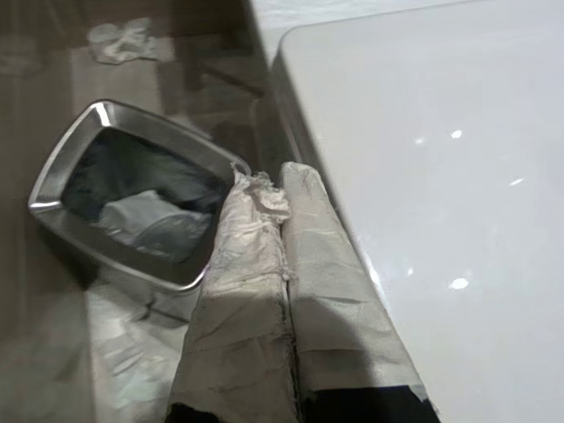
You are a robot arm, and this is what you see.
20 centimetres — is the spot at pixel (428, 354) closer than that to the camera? No
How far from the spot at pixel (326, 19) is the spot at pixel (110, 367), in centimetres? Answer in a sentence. A string stretched from the spot at pixel (110, 367) to the spot at pixel (326, 19) would measure 57.9 centimetres.
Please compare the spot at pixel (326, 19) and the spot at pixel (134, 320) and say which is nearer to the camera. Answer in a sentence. The spot at pixel (326, 19) and the spot at pixel (134, 320) differ in depth, and the closer of them is the spot at pixel (326, 19).
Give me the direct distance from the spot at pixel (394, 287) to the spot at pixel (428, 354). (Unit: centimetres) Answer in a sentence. Going straight from the spot at pixel (394, 287) to the spot at pixel (428, 354) covers 5.5 centimetres.
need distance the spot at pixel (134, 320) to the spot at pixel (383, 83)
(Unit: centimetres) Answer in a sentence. Between the spot at pixel (134, 320) and the spot at pixel (383, 83), the distance is 53.9 centimetres.
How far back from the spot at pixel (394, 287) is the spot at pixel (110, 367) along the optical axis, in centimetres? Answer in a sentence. Subtracting the depth of the spot at pixel (394, 287) from that of the spot at pixel (110, 367) gives 35.6 centimetres.
